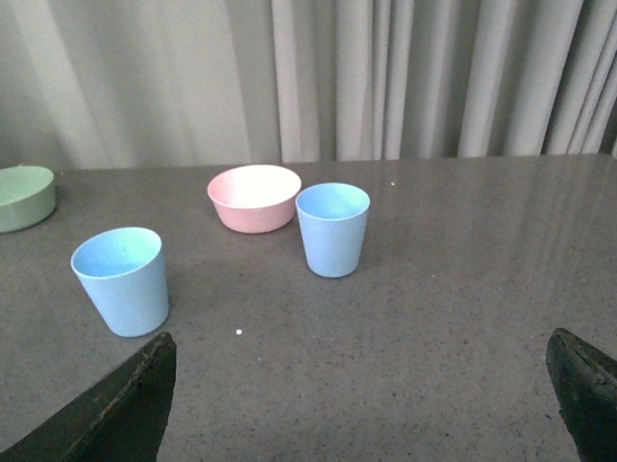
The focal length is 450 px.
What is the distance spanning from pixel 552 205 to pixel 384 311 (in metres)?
0.336

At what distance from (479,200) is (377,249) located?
20.0cm

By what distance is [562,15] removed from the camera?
0.615 m

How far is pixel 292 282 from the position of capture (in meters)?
0.486

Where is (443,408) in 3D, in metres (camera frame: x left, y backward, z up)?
(-0.106, -0.345, -0.140)

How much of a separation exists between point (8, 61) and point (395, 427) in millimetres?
723

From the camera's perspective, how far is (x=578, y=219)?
22.79 inches

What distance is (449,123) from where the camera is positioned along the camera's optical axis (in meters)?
0.752

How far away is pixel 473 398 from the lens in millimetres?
352

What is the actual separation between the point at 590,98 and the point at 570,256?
0.327 metres

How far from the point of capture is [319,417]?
342mm

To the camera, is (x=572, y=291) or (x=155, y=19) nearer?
(x=572, y=291)

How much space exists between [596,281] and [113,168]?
70.8 centimetres

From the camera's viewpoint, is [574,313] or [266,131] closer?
[574,313]

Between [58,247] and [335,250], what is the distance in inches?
13.61

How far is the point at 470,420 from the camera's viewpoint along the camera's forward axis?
1.097 feet

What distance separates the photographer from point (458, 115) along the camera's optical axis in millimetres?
743

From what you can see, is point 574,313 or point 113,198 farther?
point 113,198

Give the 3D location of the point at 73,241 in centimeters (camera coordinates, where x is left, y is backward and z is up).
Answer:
(29.2, -56.5, -1.4)

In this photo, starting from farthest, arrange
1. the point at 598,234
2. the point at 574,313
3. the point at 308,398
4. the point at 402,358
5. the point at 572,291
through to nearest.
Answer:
1. the point at 598,234
2. the point at 572,291
3. the point at 574,313
4. the point at 402,358
5. the point at 308,398

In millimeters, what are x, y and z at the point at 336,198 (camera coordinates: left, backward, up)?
(-32, -501, 36)

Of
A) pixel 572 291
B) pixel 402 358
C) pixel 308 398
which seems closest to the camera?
pixel 308 398

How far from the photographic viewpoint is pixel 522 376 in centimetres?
36.7
